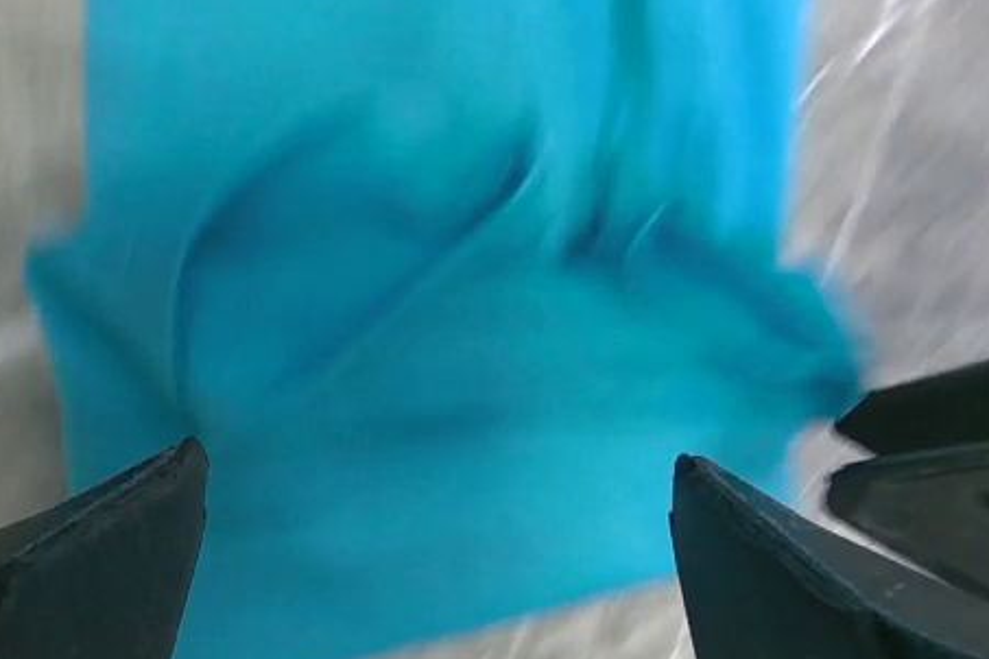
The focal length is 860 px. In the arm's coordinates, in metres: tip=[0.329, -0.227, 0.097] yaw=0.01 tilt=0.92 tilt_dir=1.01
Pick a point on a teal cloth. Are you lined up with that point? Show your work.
Teal cloth: at (422, 243)
Where the gripper would land if lowered straight down: (291, 409)
Error right in the picture ≈ 0.036 m
Error up in the picture ≈ 0.040 m
Picture right, in the arm's axes = (cos(yaw), sin(yaw)) = (cos(0.01), sin(0.01)) = (1.000, 0.010)
Picture up, in the arm's axes = (-sin(yaw), cos(yaw)) = (-0.010, 1.000)
Move = error right × picture right + error up × picture up = 0.036 × (1.000, 0.010) + 0.040 × (-0.010, 1.000) = (0.036, 0.040) m
Target = tip + move = (0.329, -0.227) + (0.036, 0.040) = (0.365, -0.187) m
Distance to move = √(0.036² + 0.040²) = 0.054 m
Lined up (within 0.02 m)? 0.054 ≥ 0.02, so no
